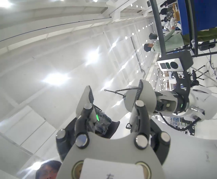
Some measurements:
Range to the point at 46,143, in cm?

391.9 cm

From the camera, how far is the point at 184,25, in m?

1.174 m

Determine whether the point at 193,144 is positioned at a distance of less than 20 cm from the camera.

No

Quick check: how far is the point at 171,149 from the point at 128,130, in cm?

17.8 cm

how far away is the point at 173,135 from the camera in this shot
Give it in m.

0.339 m

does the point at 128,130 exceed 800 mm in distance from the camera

No

